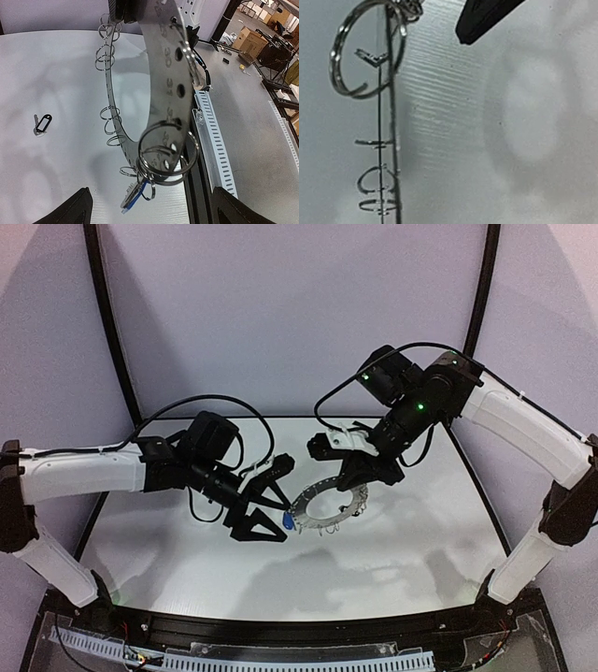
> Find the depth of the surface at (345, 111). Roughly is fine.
34 cm.
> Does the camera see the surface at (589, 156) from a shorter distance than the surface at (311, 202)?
Nope.
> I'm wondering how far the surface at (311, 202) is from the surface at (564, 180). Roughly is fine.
24 cm.
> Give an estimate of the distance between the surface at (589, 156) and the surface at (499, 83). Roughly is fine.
12 cm.
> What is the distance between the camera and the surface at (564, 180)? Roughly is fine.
38 cm.
